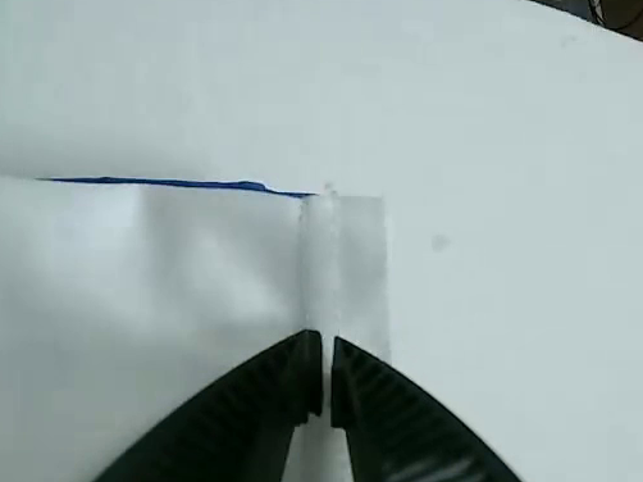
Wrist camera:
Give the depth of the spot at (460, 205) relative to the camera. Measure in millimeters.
269 millimeters
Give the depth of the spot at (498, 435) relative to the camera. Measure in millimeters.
241 millimeters
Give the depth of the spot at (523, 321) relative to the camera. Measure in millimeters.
264 millimeters
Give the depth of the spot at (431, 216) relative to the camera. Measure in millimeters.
261 millimeters
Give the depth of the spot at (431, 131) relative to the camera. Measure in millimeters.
276 millimeters
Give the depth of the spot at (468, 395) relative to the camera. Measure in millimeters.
241 millimeters
